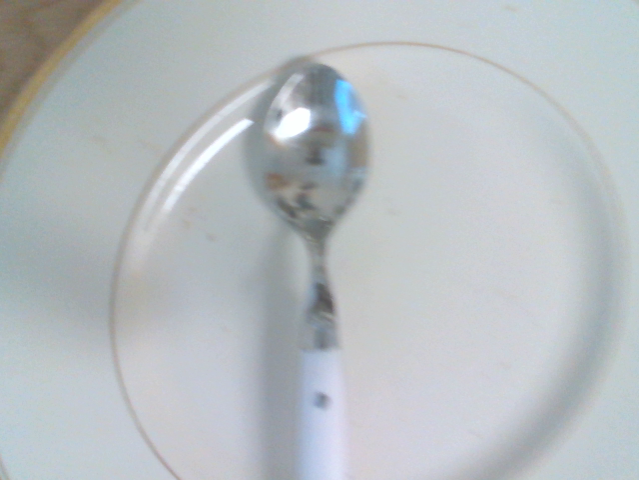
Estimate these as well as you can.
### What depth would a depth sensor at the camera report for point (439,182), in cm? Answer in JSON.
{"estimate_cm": 21.0}

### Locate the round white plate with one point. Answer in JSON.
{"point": [519, 200]}

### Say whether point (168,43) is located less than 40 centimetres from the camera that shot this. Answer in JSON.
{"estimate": true}

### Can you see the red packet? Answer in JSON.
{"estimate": false}

